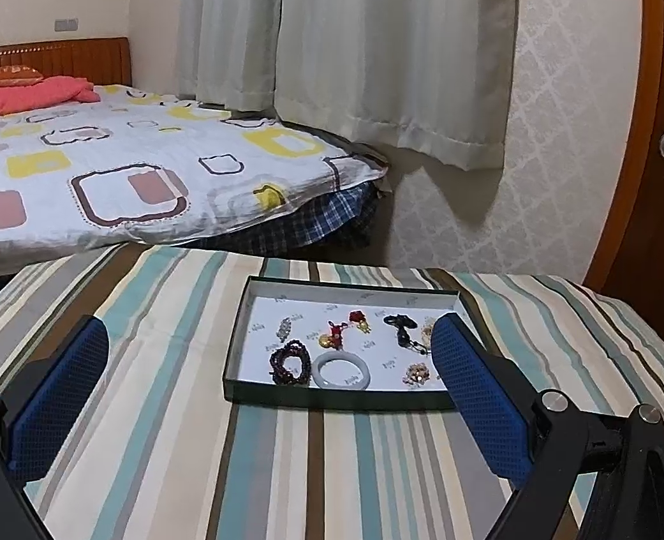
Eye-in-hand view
Question: What is the depth value of the surface at (65, 86) in feet? Number only.
Answer: 5.3

Question: Please report the distance between the lens and the surface at (427, 235). In feet, please. Number only.
Answer: 4.1

Question: Is the gap between the camera and the surface at (444, 282) smaller than 5 feet?
Answer: yep

Question: At what distance from the camera does the surface at (408, 286) appear in feet? Number only.
Answer: 2.2

Question: I'm checking: the surface at (342, 27) further than 5 feet from the camera?
Answer: nope

Question: What depth would a depth sensor at the camera report for the surface at (50, 32) in feet? Number only.
Answer: 5.7

Question: The surface at (212, 41) is how far from the camera in feet? Number only.
Answer: 4.6

